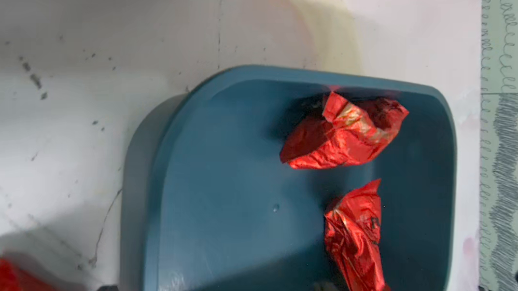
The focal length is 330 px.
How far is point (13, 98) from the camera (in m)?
0.142
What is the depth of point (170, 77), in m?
0.183
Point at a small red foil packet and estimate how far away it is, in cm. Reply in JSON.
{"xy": [338, 137], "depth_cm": 19.2}
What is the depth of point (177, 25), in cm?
18.4
